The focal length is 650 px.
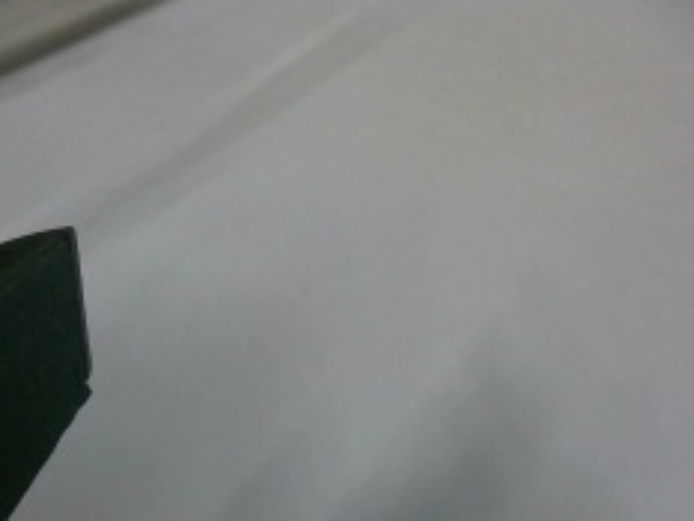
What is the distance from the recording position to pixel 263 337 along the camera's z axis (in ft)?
0.527

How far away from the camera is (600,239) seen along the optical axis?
202 mm

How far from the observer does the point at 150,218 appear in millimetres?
176

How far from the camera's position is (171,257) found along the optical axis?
0.170m

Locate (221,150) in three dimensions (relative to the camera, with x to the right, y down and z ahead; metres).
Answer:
(-0.038, -0.034, 0.197)

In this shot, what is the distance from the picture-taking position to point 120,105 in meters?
0.201

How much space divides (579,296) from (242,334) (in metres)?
0.096

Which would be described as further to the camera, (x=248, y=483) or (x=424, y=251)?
(x=424, y=251)

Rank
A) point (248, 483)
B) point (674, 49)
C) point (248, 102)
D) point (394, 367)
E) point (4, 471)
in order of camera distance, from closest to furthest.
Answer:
point (4, 471)
point (248, 483)
point (394, 367)
point (248, 102)
point (674, 49)

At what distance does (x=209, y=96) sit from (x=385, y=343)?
10.3 centimetres

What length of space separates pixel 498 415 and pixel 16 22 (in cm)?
20.1

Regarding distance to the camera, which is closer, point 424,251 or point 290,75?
point 424,251

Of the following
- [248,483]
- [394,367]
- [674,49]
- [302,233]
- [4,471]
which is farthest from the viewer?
[674,49]

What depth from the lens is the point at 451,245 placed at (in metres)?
0.190

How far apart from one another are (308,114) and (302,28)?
5.1 centimetres

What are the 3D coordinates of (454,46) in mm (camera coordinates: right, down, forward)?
(43, -85, 254)

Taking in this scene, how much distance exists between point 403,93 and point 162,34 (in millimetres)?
89

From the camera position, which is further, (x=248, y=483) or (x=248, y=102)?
(x=248, y=102)

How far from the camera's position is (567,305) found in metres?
0.184

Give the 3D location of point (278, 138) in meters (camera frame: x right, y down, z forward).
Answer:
(-0.022, -0.039, 0.204)

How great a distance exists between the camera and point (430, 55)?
247 mm

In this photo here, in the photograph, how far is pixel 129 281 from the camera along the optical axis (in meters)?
0.164

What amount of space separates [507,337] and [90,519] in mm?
108
